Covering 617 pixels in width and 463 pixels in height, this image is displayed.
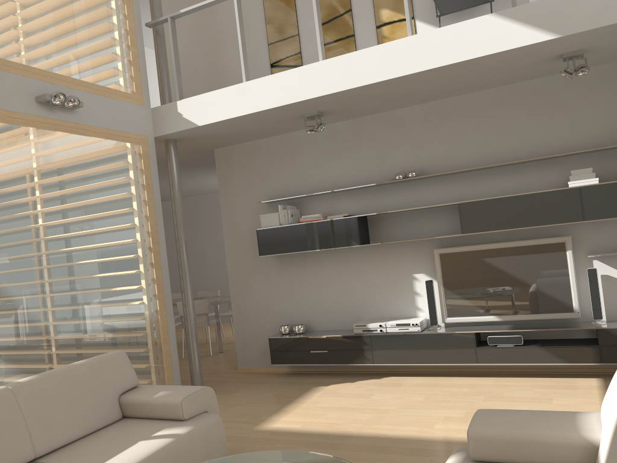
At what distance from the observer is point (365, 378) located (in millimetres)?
5451

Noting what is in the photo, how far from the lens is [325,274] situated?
5.89m

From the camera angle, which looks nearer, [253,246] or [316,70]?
[316,70]

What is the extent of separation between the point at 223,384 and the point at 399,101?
3535 mm

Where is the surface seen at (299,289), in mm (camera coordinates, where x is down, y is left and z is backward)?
(657, 99, -6038)

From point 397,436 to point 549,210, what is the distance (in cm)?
233

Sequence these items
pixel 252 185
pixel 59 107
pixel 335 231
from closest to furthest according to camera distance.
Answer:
pixel 59 107
pixel 335 231
pixel 252 185

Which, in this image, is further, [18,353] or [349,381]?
[349,381]

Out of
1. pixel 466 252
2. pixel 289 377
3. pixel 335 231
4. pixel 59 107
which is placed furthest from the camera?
pixel 289 377

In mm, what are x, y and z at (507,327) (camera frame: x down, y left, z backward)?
(884, -1827, -4917)

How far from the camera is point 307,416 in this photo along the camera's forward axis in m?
4.47

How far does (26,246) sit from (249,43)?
3.48 metres

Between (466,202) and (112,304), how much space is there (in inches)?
131

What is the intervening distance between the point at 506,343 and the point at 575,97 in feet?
7.48

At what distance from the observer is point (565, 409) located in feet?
13.0

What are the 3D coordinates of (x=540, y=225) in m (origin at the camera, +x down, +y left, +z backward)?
(-0.05, -2.02, -4.65)

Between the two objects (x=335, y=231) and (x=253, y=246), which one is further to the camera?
(x=253, y=246)

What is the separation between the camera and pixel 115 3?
17.1ft

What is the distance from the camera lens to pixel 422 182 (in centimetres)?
539

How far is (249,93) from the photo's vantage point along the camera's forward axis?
196 inches

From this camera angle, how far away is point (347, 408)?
180 inches

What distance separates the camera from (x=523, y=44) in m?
3.93

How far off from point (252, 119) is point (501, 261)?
8.98 feet
